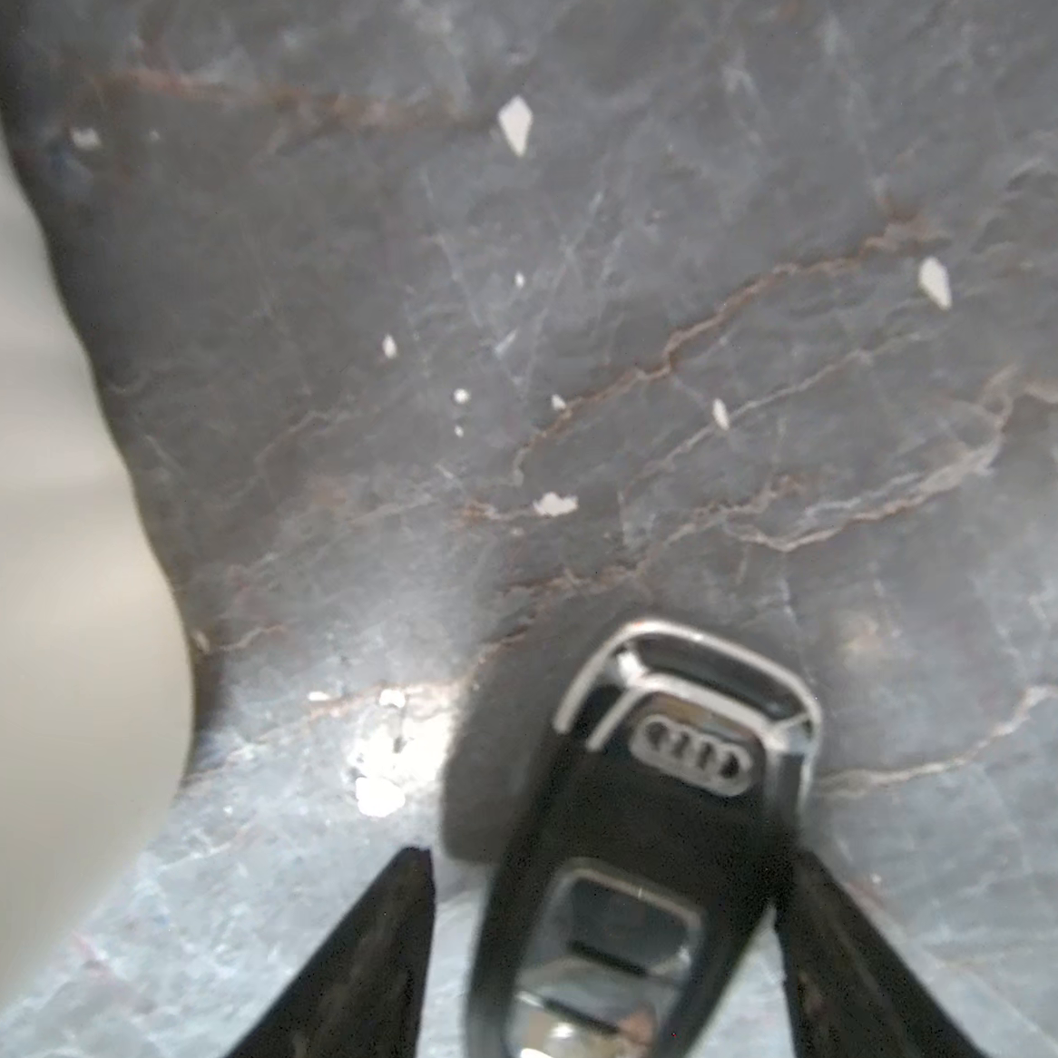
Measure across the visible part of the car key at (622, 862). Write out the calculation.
Physical span ≈ 3.8 cm
Edges: (518, 825), (763, 913)
Span in the image = √((763 − 518)² + (913 − 825)²) = 260 px
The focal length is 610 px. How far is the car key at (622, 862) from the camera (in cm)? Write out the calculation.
Distance = focal length × physical span ÷ span in the image = 610 × 3.8 ÷ 260 = 8.9 cm
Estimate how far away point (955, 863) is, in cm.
9.7
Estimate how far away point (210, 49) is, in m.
0.078
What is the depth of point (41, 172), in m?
0.083
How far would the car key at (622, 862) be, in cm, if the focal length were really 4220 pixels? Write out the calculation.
Distance = focal length × physical span ÷ span in the image = 4220 × 3.8 ÷ 260 = 61.7 cm
